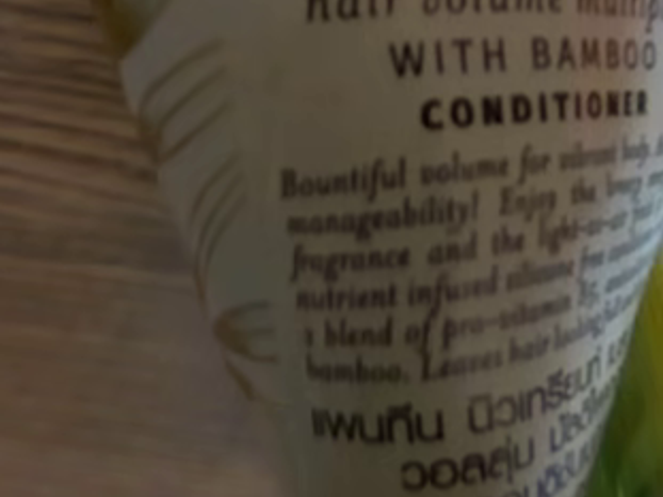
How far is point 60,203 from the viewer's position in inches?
4.95

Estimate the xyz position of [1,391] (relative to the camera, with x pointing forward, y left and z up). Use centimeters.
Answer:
(16.0, 7.0, -3.1)

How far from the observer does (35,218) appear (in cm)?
12.9

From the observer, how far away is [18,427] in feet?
0.550

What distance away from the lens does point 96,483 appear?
17.6cm

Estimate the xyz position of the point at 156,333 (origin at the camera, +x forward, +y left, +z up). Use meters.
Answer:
(0.141, 0.033, -0.017)

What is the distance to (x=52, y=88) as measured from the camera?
11.2 cm

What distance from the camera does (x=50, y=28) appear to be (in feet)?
0.347

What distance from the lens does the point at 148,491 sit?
0.175 metres

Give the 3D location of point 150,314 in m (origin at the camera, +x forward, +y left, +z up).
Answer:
(0.138, 0.034, -0.013)

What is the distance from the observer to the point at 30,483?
0.181 m

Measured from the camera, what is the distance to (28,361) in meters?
0.153
